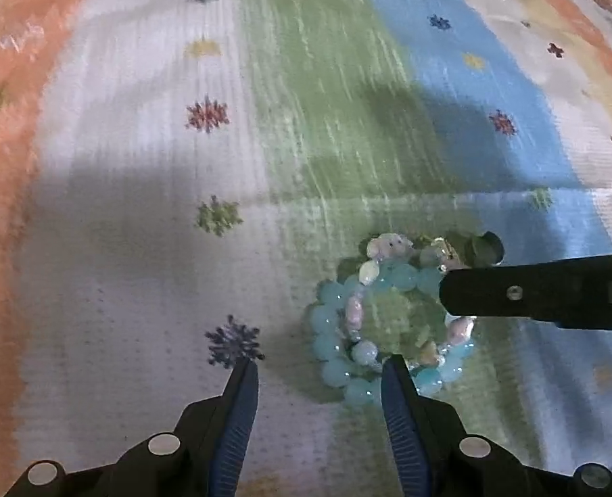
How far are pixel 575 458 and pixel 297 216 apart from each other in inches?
7.49

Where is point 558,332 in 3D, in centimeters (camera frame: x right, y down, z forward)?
(13.7, 4.4, 19.3)

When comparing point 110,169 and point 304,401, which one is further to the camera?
point 110,169

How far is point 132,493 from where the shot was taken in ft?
0.200

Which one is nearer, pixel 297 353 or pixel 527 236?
pixel 297 353

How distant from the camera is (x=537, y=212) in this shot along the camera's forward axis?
0.226m

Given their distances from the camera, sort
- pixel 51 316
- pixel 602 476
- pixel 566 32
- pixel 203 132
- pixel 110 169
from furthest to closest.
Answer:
pixel 566 32 > pixel 203 132 > pixel 110 169 > pixel 51 316 > pixel 602 476

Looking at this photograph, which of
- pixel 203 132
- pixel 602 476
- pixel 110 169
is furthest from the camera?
pixel 203 132

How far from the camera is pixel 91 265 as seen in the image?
0.156 m

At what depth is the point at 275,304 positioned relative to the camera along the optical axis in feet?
0.550

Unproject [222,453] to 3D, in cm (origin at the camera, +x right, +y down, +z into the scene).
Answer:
(-1.8, 4.3, 7.9)

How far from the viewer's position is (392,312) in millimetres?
175

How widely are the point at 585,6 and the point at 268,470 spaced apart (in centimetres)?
77.8

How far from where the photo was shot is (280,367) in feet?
0.515

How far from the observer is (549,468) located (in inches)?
6.24

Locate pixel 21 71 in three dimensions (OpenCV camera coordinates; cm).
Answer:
(-17.2, -10.9, 19.1)

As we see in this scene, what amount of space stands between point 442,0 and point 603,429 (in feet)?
1.217

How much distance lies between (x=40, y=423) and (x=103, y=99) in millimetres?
161

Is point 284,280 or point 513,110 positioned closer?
point 284,280

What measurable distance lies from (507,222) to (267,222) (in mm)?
135

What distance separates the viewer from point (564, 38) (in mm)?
368

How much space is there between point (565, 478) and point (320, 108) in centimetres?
20.7

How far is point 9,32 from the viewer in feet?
0.671
